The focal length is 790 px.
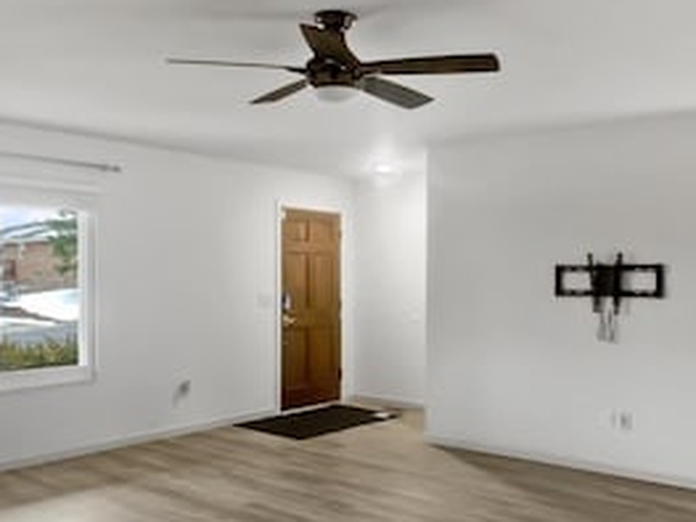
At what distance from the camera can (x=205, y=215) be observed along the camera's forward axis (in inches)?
295

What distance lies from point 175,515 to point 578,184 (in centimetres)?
380

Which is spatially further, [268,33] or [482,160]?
[482,160]

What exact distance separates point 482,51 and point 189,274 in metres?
4.00

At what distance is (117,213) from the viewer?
675cm

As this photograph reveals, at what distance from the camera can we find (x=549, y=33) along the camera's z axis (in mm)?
3821

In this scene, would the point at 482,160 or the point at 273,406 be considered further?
the point at 273,406

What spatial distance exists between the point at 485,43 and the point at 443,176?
293cm

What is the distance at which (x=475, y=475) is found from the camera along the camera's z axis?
5.64 metres

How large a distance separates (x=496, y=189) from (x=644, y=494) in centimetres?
269

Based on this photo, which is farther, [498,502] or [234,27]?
[498,502]

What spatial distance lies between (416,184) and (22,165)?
163 inches

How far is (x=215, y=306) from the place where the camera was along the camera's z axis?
24.7 feet

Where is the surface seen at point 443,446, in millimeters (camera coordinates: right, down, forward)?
(828, 1624, 6628)

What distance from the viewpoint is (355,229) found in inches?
363

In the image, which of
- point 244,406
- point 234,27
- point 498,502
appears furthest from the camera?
point 244,406

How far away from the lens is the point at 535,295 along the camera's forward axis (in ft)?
20.6

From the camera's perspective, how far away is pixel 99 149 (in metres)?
6.66

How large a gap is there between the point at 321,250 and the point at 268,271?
0.91m

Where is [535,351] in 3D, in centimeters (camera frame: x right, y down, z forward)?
(150, 75, 623)

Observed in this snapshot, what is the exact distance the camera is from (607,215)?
5.95 meters

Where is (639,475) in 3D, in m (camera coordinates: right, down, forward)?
(2.15, 1.59, 5.58)

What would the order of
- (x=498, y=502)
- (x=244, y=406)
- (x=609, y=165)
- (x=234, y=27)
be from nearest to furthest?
1. (x=234, y=27)
2. (x=498, y=502)
3. (x=609, y=165)
4. (x=244, y=406)
